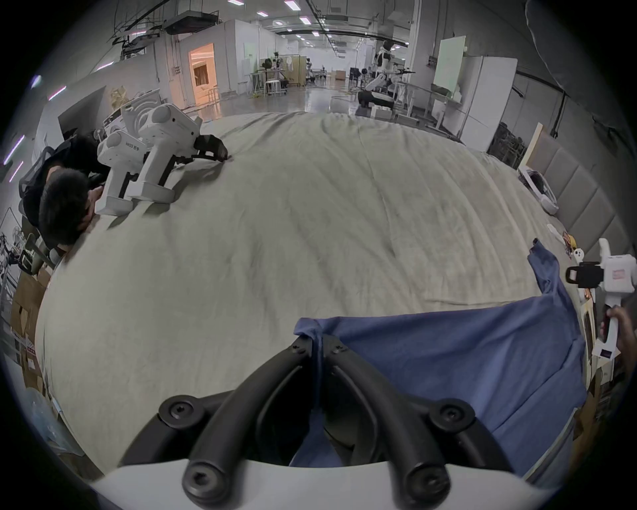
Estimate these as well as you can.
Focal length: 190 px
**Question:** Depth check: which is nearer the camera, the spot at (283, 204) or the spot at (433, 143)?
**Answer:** the spot at (283, 204)

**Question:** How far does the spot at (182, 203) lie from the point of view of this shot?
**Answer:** 268 mm

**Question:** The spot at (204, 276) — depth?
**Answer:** 189 mm

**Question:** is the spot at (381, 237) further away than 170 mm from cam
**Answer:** yes

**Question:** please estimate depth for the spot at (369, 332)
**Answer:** 143 mm

